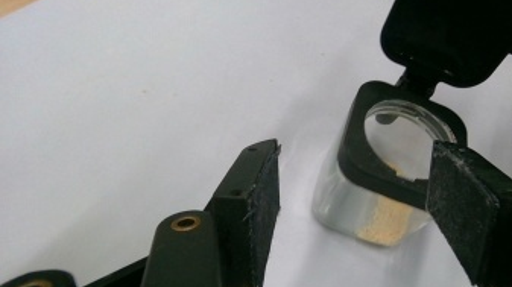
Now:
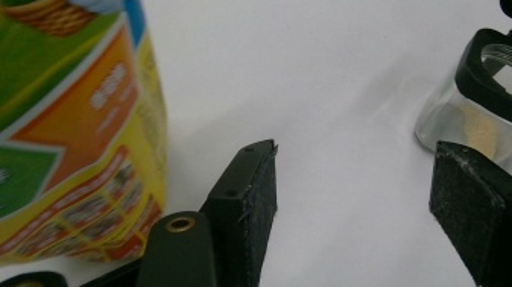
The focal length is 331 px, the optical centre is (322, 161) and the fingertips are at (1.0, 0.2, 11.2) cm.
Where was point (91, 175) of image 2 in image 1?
out of view
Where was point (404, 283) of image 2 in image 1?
out of view
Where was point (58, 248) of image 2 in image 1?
out of view
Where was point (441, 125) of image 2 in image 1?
[340, 200]
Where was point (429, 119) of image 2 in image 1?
[325, 194]
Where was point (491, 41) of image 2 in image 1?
[378, 99]
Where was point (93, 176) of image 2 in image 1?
out of view
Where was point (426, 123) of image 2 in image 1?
[323, 198]
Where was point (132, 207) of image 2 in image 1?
out of view
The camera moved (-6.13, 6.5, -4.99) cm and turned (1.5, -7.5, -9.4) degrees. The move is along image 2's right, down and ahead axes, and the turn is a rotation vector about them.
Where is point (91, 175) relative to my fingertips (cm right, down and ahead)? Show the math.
In image 1: out of view, so can't triangulate
Depth: about 11.7 cm
Right of the camera = (x - centre x) * depth / focal length = (91 - 322) * 11.7 / 331 = -8.2 cm
Down from the camera = (y - centre y) * depth / focal length = (175 - 161) * 11.7 / 331 = 0.5 cm
From the fingertips = (right, down, depth) - fingertips = (-8.2, 0.5, 11.7) - (1.0, 0.2, 11.2) = (-9.2, 0.3, 0.5) cm
If I closed now, would that point be between the fingertips? no
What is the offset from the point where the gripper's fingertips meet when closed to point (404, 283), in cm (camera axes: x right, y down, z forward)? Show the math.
In image 1: out of view, so can't triangulate
Depth: about 21.9 cm
Right of the camera = (x - centre x) * depth / focal length = (404 - 322) * 21.9 / 331 = 5.4 cm
Down from the camera = (y - centre y) * depth / focal length = (283 - 161) * 21.9 / 331 = 8.1 cm
From the fingertips = (right, down, depth) - fingertips = (5.4, 8.1, 21.9) - (1.0, 0.2, 11.2) = (4.4, 7.9, 10.7) cm
If I closed now, would that point be between the fingertips? no
